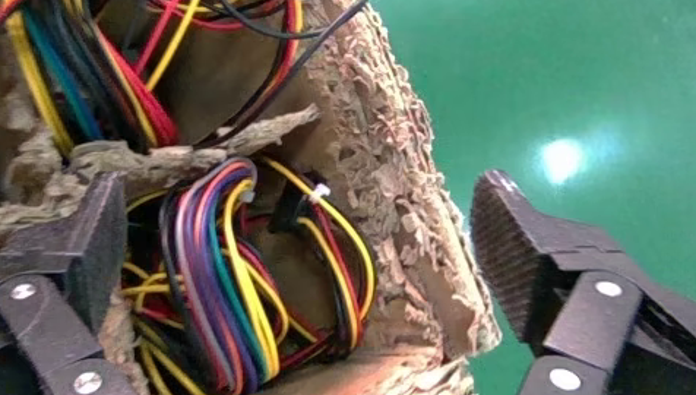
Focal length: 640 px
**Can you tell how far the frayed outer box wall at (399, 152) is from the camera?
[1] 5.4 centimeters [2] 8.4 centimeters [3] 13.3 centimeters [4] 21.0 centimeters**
[4]

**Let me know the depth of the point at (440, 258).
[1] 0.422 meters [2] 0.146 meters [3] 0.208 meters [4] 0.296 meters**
[3]

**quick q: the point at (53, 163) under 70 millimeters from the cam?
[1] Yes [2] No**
[2]

